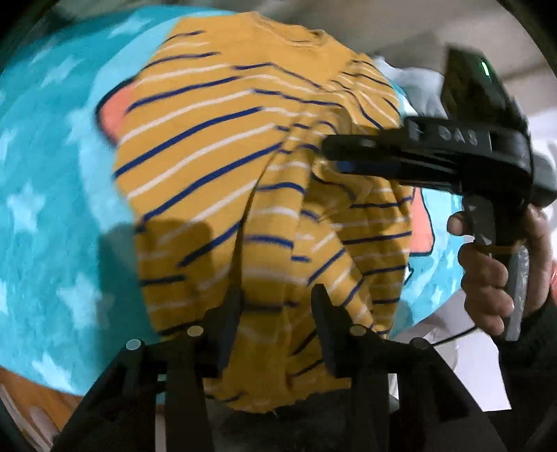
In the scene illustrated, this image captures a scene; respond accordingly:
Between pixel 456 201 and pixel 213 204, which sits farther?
pixel 456 201

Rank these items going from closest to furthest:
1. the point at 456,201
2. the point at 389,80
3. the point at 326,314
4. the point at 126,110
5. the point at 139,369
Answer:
the point at 139,369
the point at 326,314
the point at 126,110
the point at 389,80
the point at 456,201

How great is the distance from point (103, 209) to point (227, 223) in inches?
4.03

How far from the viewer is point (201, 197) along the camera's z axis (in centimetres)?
15.0

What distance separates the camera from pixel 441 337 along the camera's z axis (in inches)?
34.84

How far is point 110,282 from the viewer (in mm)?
123

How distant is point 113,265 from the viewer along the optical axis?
0.125m

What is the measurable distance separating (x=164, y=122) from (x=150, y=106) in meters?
0.024

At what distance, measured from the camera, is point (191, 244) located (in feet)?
0.480

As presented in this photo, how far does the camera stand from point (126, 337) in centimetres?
12.4

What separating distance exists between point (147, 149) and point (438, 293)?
53.0cm

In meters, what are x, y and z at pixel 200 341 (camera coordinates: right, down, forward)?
(-0.031, 0.043, 0.072)

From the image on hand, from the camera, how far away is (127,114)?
12.9 cm

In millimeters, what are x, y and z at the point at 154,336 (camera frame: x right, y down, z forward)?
(-98, 82, 134)

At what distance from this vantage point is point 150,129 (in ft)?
0.448

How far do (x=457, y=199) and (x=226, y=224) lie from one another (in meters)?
0.611

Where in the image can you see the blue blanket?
(52,209)

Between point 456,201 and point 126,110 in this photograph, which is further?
point 456,201
